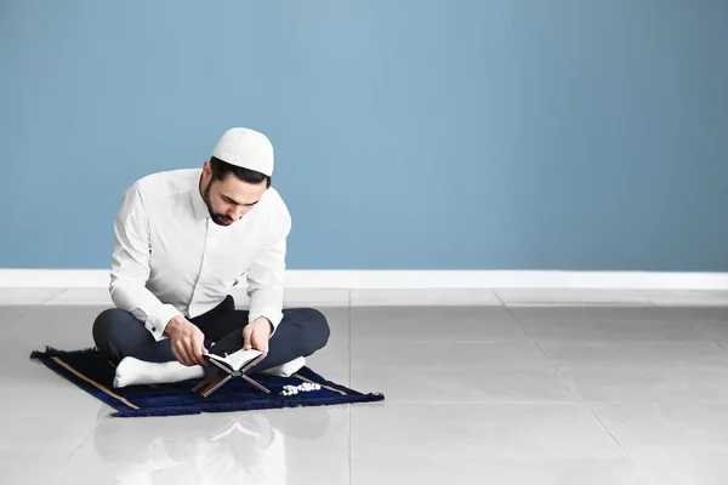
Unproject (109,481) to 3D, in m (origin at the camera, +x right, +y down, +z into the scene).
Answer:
(-0.57, 0.54, 2.32)

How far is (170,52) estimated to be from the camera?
541 cm

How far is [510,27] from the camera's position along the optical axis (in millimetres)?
5449

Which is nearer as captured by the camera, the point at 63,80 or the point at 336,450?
the point at 336,450

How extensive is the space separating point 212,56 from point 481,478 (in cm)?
357

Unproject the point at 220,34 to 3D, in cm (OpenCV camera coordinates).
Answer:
(-75, -109, 540)

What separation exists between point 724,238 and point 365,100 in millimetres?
2083

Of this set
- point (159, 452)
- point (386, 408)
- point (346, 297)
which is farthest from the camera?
point (346, 297)

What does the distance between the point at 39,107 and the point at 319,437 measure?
11.2 feet

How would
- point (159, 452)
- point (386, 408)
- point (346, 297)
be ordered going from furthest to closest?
1. point (346, 297)
2. point (386, 408)
3. point (159, 452)

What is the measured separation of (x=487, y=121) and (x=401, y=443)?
10.3 ft

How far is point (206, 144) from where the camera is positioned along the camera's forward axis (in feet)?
17.9

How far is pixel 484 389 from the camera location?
3.25 metres

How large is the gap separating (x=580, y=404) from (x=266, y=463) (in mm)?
1065

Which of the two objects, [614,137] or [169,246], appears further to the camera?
[614,137]

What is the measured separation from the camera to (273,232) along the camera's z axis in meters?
3.35

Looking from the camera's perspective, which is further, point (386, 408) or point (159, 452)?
point (386, 408)

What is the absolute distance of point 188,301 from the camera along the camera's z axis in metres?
3.40

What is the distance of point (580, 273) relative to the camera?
5.57 m

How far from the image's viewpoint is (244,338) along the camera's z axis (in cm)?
309

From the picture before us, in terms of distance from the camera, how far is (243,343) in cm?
314

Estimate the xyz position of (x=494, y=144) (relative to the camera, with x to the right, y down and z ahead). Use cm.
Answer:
(70, -52, 551)

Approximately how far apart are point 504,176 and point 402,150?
564mm
